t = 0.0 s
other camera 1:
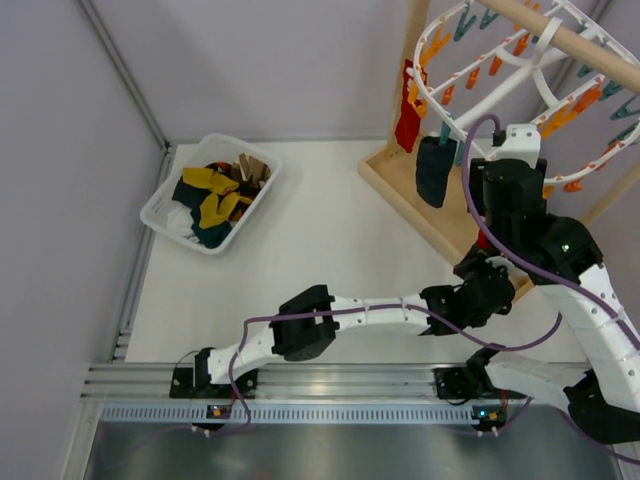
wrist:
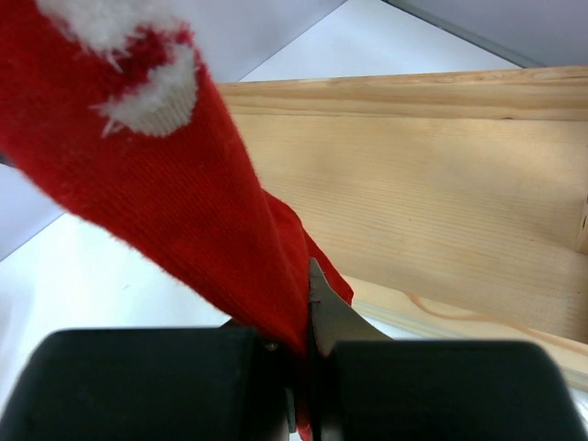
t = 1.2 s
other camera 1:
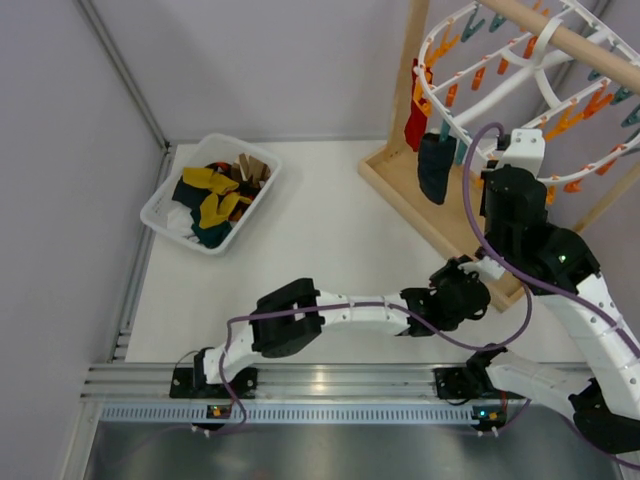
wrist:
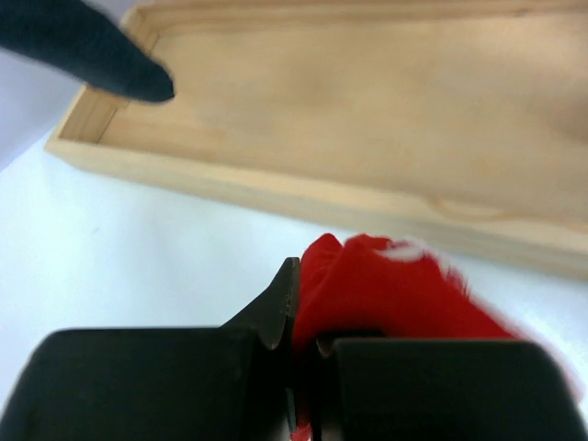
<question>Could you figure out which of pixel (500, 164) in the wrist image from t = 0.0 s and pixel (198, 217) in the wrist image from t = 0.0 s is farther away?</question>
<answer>Pixel (500, 164) in the wrist image from t = 0.0 s sits farther back.</answer>
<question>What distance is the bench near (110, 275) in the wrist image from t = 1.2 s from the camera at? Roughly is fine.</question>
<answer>About 37 centimeters from the camera.</answer>
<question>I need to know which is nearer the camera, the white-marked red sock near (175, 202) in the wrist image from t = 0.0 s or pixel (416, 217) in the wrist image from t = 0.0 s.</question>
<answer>The white-marked red sock near (175, 202) in the wrist image from t = 0.0 s, by the look of it.</answer>
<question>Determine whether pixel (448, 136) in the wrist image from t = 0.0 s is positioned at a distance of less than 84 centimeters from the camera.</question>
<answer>yes</answer>
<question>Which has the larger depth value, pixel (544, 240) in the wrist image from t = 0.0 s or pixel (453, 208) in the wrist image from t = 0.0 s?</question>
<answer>That's pixel (453, 208) in the wrist image from t = 0.0 s.</answer>
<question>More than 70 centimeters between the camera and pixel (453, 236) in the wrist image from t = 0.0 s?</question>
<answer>no</answer>
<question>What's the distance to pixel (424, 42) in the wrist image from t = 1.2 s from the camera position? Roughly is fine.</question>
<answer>That's 33 centimeters.</answer>
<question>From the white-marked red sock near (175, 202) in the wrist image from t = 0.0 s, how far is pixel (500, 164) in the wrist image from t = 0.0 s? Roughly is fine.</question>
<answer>roughly 33 centimeters</answer>
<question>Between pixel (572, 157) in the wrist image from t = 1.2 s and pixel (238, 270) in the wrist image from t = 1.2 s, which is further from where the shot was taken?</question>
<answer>Pixel (238, 270) in the wrist image from t = 1.2 s, I'd say.</answer>
